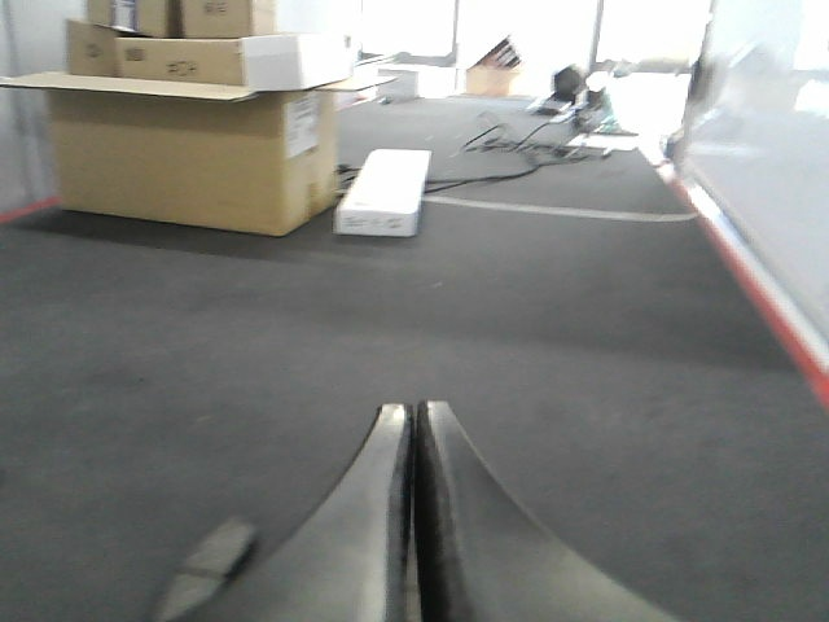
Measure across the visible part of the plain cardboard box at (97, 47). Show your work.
True size: about 8.6 cm
Edges: (68, 47), (115, 47)
Size in pixels = 115 - 68 = 47 px
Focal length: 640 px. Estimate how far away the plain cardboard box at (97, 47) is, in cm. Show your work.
Depth = focal length * true size / size in pixels = 640 * 8.6 / 47 = 117.1 cm
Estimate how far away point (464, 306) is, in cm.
87.8
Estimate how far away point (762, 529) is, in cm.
50.1
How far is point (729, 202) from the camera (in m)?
1.285
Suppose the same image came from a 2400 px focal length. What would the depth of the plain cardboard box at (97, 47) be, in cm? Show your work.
Depth = focal length * true size / size in pixels = 2400 * 8.6 / 47 = 439.1 cm
